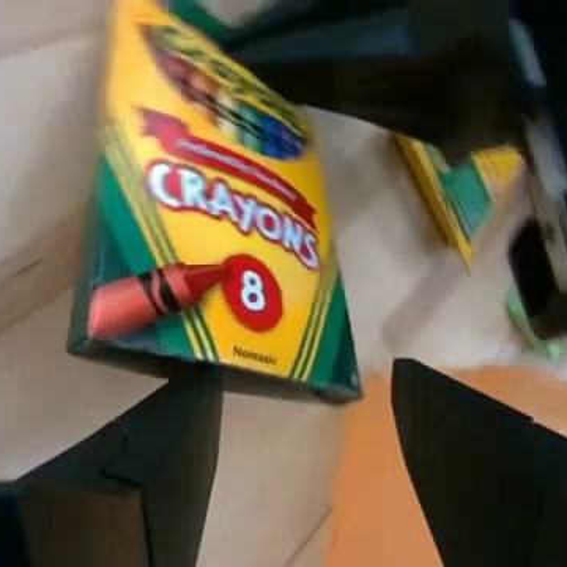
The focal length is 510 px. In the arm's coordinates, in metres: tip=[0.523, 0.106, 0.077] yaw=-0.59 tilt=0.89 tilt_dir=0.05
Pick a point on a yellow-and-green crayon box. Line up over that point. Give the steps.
Yellow-and-green crayon box: at (218, 221)
Going straight down, the gripper lands at: (281, 376)
Offset right in the picture ≈ -0.013 m
Offset up in the picture ≈ 0.034 m
Picture right, in the arm's axes = (cos(yaw), sin(yaw)) = (cos(-0.59), sin(-0.59)) = (0.831, -0.556)
Picture up, in the arm's axes = (-sin(yaw), cos(yaw)) = (0.556, 0.831)
Move = offset right × picture right + offset up × picture up = -0.013 × (0.831, -0.556) + 0.034 × (0.556, 0.831) = (0.008, 0.035) m
New position = tip + move = (0.523, 0.106) + (0.008, 0.035) = (0.531, 0.141) m
Distance to move = √(0.008² + 0.035²) = 0.036 m
Lined up before the move (within 0.02 m)? 0.036 ≥ 0.02, so no
